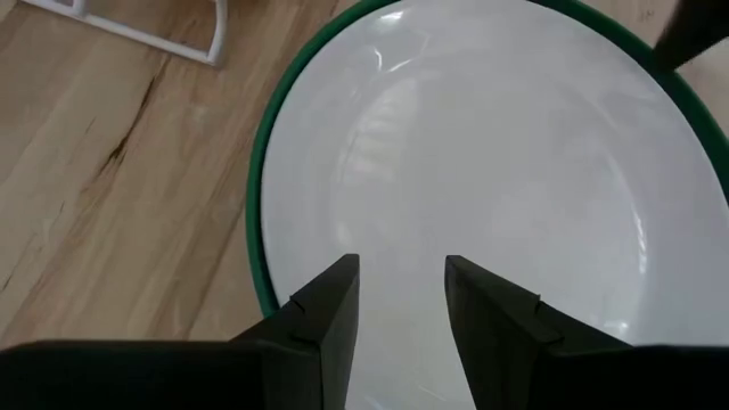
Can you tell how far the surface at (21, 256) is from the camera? 16.5 centimeters
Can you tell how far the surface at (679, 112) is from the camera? 20.1 centimeters
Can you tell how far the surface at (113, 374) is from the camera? 3.5 centimeters
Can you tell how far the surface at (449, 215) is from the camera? 20.5 centimeters
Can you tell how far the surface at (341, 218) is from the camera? 19.0 centimeters
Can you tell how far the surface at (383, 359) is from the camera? 18.0 centimeters
